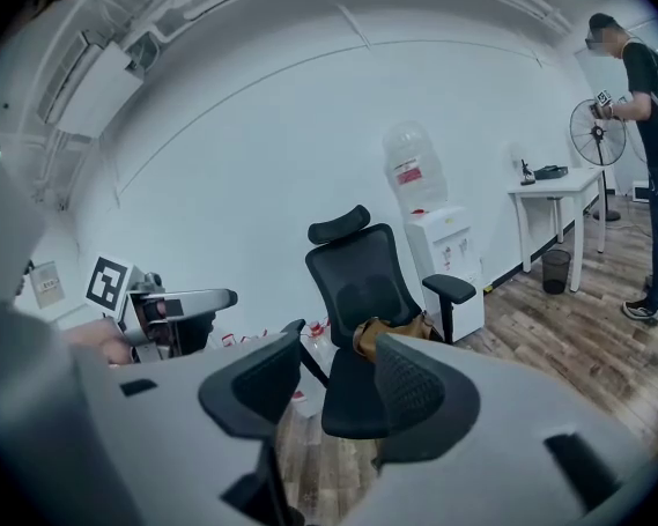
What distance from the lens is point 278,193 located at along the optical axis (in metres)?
1.023

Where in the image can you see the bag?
[391, 331]

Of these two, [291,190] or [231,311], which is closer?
[291,190]

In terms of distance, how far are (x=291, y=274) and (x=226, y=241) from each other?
1.682 ft

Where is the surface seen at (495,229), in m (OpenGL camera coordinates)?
(1.315, 0.243, -1.036)

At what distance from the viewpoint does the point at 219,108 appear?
2.851 feet

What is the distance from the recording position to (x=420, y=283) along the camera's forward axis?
1.160 metres

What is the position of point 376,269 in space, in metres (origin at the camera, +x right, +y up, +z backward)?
(0.252, -0.039, -0.912)

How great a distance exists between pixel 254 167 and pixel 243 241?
0.489 metres

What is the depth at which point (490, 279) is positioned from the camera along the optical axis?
3.778 feet

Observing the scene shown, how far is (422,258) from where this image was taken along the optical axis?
3.101ft

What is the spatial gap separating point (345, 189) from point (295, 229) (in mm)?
399

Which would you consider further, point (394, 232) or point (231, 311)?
point (231, 311)

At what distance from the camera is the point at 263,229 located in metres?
1.076

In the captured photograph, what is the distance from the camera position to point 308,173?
39.01 inches

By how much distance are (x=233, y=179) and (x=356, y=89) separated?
1.023 meters

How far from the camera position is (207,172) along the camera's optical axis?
993mm

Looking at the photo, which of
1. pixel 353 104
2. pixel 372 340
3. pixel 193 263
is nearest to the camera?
pixel 372 340
